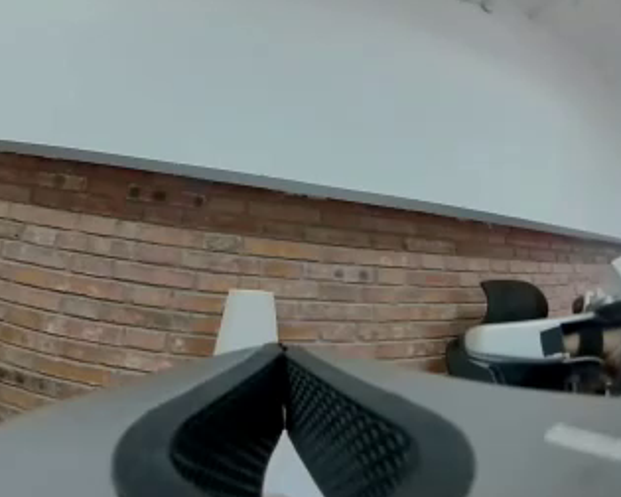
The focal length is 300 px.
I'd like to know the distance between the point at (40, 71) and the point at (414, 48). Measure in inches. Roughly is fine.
roughly 55 in
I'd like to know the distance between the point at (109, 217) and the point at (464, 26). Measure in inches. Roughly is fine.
roughly 72 in
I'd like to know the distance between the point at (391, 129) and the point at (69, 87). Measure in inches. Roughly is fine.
roughly 40 in
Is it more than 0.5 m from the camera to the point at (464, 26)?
Yes
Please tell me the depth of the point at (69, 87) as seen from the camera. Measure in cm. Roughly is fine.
It's about 61 cm away.
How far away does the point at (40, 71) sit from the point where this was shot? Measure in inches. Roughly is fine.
Estimated at 23 in.
